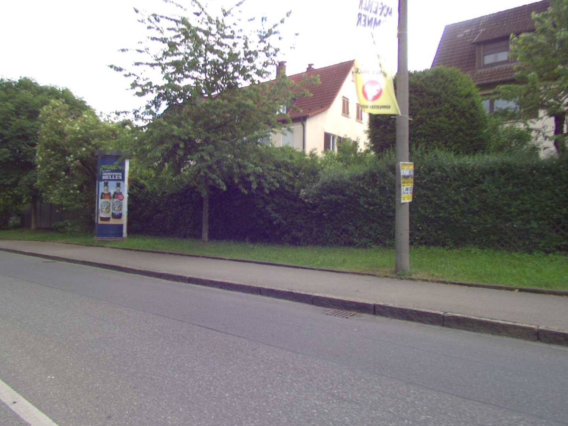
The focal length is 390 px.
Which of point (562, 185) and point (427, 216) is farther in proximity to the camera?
point (427, 216)

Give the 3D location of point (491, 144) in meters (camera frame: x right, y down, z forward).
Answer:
(6.69, -2.18, 13.42)

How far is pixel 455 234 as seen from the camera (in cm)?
1151

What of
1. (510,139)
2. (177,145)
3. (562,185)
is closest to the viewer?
(562,185)

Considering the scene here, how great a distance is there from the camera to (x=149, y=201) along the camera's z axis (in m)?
19.4

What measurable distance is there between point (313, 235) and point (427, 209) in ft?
13.2

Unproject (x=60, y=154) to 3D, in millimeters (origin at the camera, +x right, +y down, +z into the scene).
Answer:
(-11001, -2802, 18298)

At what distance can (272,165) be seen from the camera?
46.2 ft

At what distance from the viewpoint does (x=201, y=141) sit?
14.5 meters

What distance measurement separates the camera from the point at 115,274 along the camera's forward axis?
10.4 m

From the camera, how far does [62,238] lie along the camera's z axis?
20.0 meters

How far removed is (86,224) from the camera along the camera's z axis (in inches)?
811

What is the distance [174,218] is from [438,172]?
12022 mm

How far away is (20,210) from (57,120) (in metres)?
15.2

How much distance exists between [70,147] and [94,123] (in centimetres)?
165

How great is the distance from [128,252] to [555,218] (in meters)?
13.2

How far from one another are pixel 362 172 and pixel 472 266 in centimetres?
455

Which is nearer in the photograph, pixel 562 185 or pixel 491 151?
pixel 562 185

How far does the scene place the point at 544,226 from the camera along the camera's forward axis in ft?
34.0

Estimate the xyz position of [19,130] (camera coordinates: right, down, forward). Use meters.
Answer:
(-15.17, -4.56, 21.04)

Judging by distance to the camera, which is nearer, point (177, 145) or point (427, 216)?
point (427, 216)

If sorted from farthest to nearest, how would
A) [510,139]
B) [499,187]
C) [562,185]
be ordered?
1. [510,139]
2. [499,187]
3. [562,185]

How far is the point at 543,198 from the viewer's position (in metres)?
10.3
